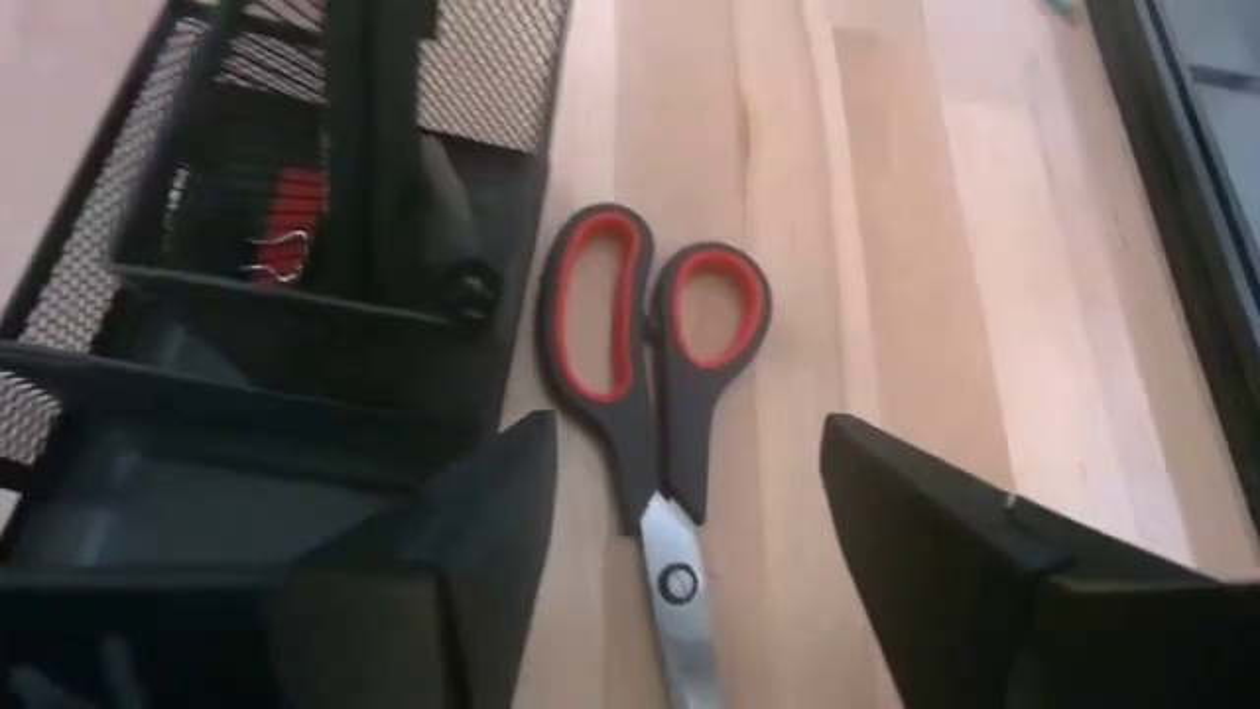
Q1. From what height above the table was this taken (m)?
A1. 0.181

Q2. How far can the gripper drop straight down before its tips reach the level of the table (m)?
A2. 0.077

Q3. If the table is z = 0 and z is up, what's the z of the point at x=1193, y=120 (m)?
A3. 0.016

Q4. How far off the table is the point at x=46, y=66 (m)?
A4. 0.000

